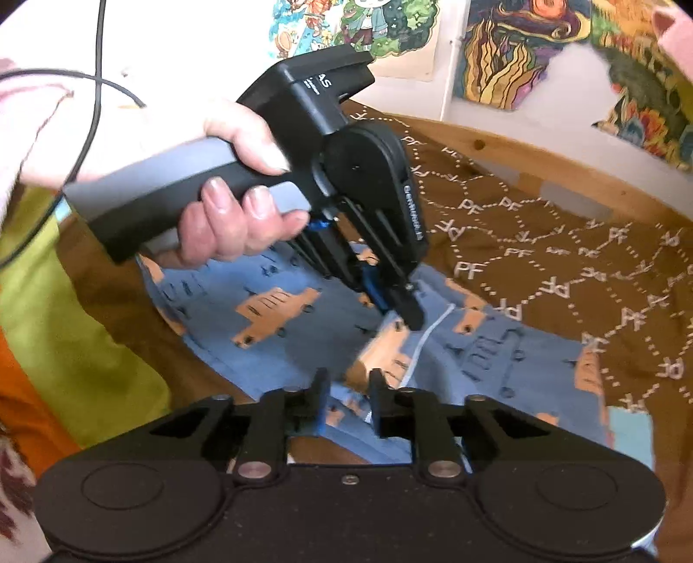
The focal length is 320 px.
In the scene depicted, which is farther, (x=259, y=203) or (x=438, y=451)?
(x=259, y=203)

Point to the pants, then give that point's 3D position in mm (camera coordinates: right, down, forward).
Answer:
[269, 312], at (-67, 11, 259)

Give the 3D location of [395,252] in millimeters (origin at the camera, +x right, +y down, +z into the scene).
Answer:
(25, -26, 181)

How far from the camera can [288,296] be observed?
281mm

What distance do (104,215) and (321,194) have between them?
0.112 metres

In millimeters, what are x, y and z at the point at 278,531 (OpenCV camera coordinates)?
(-11, 37, 40)

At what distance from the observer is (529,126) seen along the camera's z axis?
0.486 metres

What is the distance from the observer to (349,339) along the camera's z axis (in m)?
0.248

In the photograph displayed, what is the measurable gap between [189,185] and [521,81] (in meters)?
0.636

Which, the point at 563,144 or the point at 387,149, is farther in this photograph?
the point at 563,144

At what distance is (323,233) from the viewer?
8.39 inches

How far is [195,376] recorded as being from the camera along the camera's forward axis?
189 millimetres

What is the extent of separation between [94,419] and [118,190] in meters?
0.134

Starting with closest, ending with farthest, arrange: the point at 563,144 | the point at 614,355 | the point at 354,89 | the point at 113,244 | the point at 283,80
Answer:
1. the point at 113,244
2. the point at 283,80
3. the point at 354,89
4. the point at 614,355
5. the point at 563,144

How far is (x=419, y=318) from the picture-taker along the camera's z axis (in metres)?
0.221

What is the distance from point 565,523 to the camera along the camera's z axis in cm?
3.5

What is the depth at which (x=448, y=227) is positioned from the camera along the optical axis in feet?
1.241

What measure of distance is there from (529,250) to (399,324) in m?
0.238
